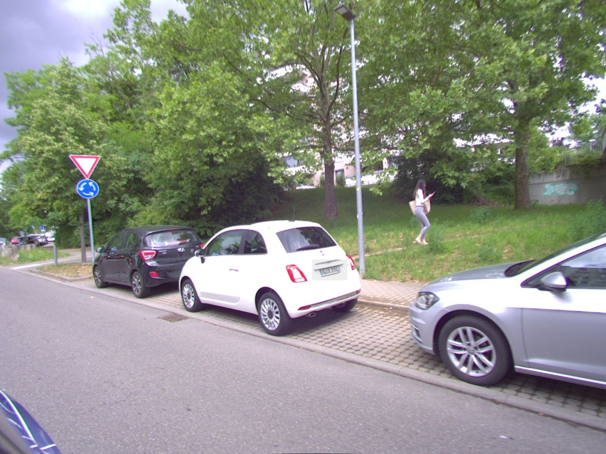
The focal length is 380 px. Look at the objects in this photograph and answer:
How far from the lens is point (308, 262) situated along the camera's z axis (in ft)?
16.8

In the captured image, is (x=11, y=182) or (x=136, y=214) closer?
(x=136, y=214)

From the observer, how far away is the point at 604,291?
268cm

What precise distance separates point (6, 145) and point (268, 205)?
28955mm

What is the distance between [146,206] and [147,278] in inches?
623

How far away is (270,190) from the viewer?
80.5 feet

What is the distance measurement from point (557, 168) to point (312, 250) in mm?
27088

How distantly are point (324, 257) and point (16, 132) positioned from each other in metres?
39.7

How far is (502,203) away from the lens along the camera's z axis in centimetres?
2357

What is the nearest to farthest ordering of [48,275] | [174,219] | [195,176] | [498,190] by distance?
[48,275] → [195,176] → [174,219] → [498,190]

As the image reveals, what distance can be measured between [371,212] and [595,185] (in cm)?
1639

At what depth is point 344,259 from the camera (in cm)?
556

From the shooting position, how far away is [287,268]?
4991 millimetres

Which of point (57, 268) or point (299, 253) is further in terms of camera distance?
point (57, 268)

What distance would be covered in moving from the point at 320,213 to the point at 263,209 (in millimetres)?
3416

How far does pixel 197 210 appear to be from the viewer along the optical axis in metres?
19.9

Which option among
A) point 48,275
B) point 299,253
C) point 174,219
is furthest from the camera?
point 174,219

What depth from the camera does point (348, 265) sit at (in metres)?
5.53

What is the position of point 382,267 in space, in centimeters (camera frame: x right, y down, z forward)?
(181, 89, 849)

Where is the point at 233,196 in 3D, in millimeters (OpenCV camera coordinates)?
(-3808, -1619, 20926)

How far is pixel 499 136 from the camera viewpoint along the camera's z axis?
11.1 m

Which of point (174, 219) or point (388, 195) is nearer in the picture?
point (174, 219)

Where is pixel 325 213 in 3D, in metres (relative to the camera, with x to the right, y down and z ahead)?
(1.07, -0.64, 18.09)
